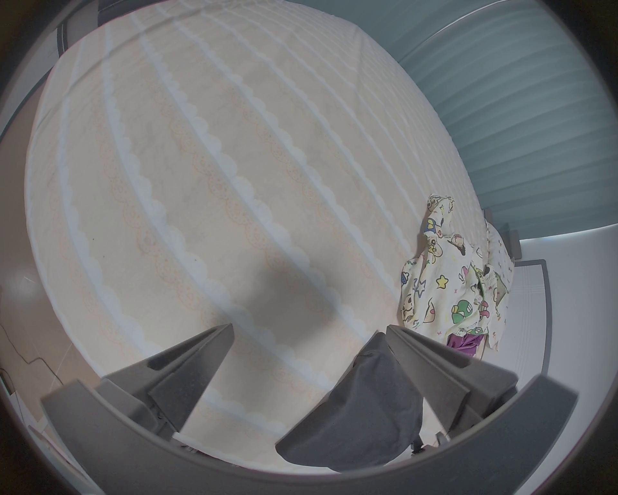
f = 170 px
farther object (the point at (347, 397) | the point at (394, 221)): The point at (394, 221)
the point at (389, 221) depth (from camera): 9 inches
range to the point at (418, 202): 11 inches
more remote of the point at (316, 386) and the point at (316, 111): The point at (316, 111)
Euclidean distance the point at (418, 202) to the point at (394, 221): 4 inches
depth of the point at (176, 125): 5 inches
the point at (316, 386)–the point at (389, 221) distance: 10 inches
